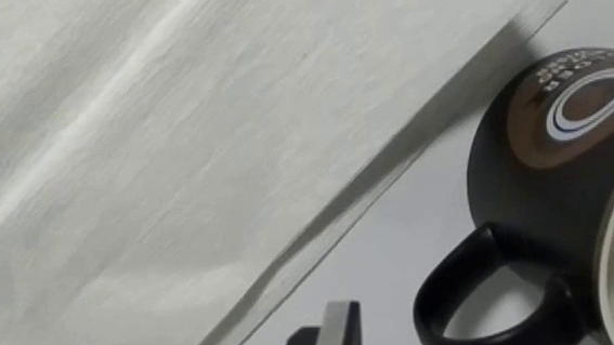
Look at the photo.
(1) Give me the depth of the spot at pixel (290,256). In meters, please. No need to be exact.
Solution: 0.25 meters.
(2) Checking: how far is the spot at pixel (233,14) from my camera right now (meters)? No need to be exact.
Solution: Looks like 0.23 meters.
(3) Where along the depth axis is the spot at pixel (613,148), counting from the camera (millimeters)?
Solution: Depth: 178 millimeters.
